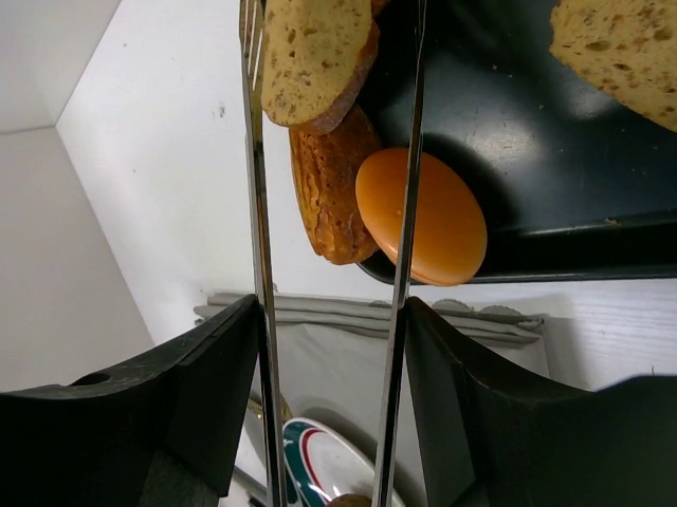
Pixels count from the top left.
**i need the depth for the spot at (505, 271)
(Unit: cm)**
Approximately 20.4 centimetres.

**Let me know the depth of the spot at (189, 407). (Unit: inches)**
I'd estimate 3.3 inches.

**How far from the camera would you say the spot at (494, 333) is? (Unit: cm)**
It's about 23.2 centimetres away.

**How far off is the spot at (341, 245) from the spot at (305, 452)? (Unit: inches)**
It's about 13.4 inches.

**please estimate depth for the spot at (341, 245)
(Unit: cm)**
Estimated at 24.3 centimetres.

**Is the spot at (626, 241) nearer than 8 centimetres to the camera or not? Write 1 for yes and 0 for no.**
0

